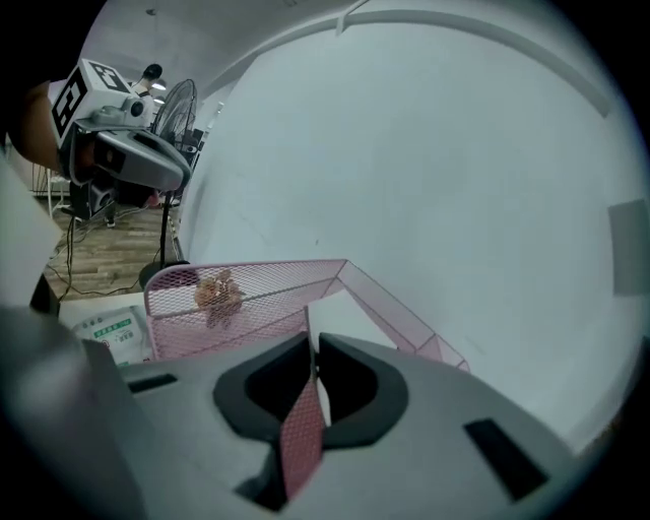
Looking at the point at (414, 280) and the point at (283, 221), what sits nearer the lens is the point at (414, 280).
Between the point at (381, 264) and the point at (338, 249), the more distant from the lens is the point at (338, 249).
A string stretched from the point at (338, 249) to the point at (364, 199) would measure 13.5 centimeters.
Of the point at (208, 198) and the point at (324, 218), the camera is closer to the point at (324, 218).
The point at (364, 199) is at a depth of 34.0 centimeters.
